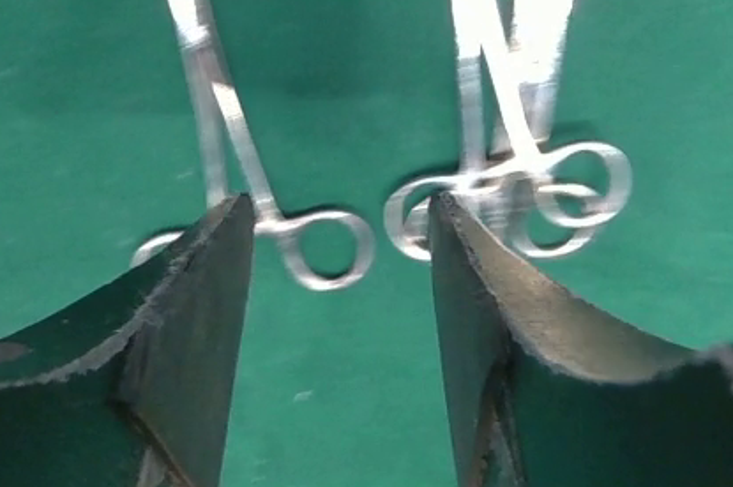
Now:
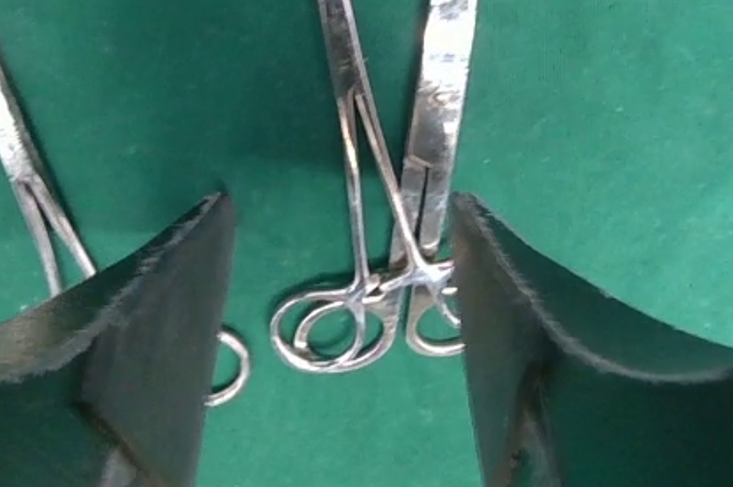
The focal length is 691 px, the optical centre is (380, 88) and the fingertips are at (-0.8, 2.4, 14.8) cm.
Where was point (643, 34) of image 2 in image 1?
out of view
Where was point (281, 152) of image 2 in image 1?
[412, 35]
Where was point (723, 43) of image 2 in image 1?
out of view
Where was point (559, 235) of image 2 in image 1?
[654, 137]
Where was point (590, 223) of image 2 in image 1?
[684, 128]
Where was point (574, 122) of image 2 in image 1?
[669, 22]
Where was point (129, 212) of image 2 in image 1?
[284, 84]
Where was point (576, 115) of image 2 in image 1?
[671, 15]
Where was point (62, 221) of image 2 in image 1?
[225, 92]
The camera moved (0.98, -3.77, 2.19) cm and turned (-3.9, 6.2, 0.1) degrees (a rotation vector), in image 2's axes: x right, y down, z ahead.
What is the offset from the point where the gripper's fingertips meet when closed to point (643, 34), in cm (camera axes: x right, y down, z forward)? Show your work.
In image 1: out of view, so can't triangulate
Depth by eye ≈ 15.1 cm
Right of the camera = (x - centre x) · depth / focal length = (643 - 380) · 15.1 / 691 = 5.7 cm
Down from the camera = (y - centre y) · depth / focal length = (34 - 88) · 15.1 / 691 = -1.2 cm
From the fingertips = (right, down, depth) - fingertips = (5.7, -1.2, 15.1) - (-0.8, 2.4, 14.8) = (6.5, -3.6, 0.3) cm
Between the fingers? no
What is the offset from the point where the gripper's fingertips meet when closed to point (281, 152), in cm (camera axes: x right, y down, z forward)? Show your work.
In image 1: (412, 35)
Lens distortion: small
Without the rotation = (412, 35) rotated by (3.9, -6.2, -0.1) degrees = (337, -13)
Shift in y = -13 - 152 = -165 px
Pixels from centre = -13 - 88 = -101 px
Depth = (focal length · move down - pixels from centre · move ahead) / shift = (691 · (-3.77) - (-101) · 2.19) / (-165) = (-2605.07 - (-221.19)) / (-165) = -2383.88 / (-165) = 14.4 cm
Right of the camera = (x - centre x) · depth / focal length = (281 - 380) · 14.4 / 691 = -2.1 cm
Down from the camera = (y - centre y) · depth / focal length = (152 - 88) · 14.4 / 691 = 1.3 cm
From the fingertips = (right, down, depth) - fingertips = (-2.1, 1.3, 14.4) - (-0.8, 2.4, 14.8) = (-1.3, -1.1, -0.4) cm
Between the fingers? maybe
